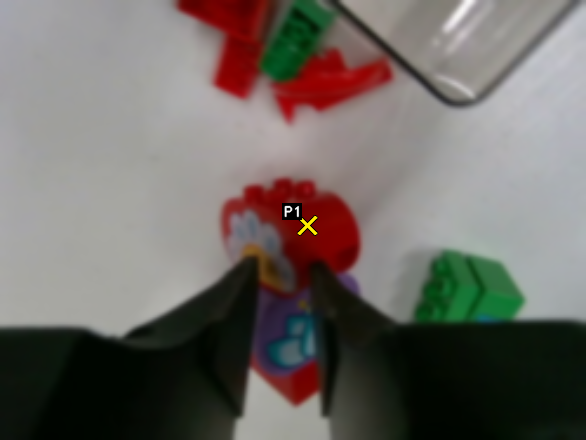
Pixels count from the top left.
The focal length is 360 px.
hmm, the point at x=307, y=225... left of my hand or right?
Right, no doubt.

